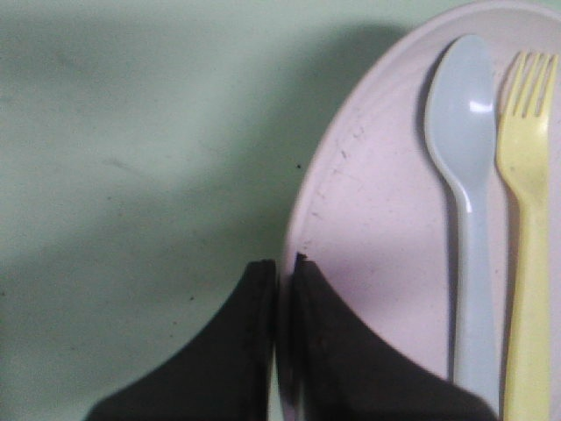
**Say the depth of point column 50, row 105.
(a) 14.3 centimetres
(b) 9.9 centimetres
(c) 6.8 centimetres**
(a) 14.3 centimetres

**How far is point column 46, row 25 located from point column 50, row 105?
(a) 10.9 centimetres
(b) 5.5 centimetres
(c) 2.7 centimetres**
(c) 2.7 centimetres

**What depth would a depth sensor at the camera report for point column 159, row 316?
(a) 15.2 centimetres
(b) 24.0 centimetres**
(a) 15.2 centimetres

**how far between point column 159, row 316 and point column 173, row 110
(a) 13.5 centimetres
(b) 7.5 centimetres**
(b) 7.5 centimetres

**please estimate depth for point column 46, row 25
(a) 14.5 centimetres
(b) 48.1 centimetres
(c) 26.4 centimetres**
(a) 14.5 centimetres

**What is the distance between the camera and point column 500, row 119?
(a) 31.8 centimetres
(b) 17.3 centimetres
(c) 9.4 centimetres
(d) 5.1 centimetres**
(b) 17.3 centimetres

